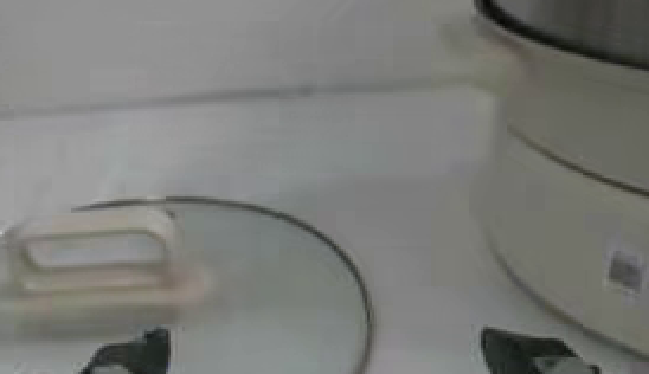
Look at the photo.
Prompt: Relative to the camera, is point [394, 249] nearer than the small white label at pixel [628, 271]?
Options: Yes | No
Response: No

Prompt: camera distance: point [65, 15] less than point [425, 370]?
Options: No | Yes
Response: No

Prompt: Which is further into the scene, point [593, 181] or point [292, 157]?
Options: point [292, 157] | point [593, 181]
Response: point [292, 157]

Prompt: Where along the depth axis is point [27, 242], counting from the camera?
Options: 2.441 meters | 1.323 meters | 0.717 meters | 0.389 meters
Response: 0.389 meters

